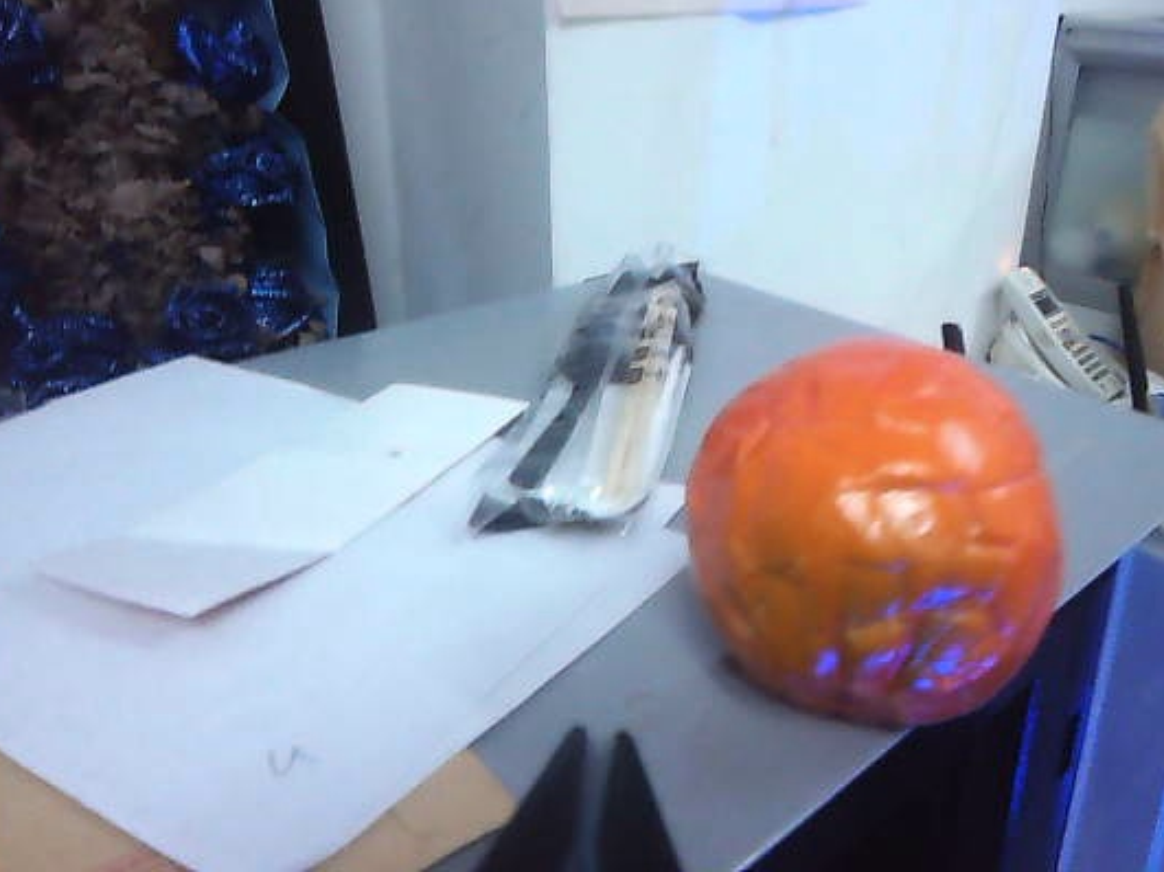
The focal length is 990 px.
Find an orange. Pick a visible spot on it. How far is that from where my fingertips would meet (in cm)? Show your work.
Where the fingertips would meet: at (598, 747), depth ~ 9.5 cm
Orange: at (875, 537), depth ~ 17.3 cm
Ahead = object depth - fingertip depth = 17.3 - 9.5 = 7.8 cm
Right of the fingertips ~ 4.0 cm
Down from the fingertips ~ -0.5 cm
Straight-line distance = sqrt(ahead**2 + right**2 + down**2) = sqrt(7.8**2 + 4.0**2 + (-0.5)**2) = 8.8 cm
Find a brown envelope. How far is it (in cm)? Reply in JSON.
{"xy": [36, 829], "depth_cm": 17.1}
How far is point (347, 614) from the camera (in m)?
0.230
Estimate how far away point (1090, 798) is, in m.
0.314
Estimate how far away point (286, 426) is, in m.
0.319
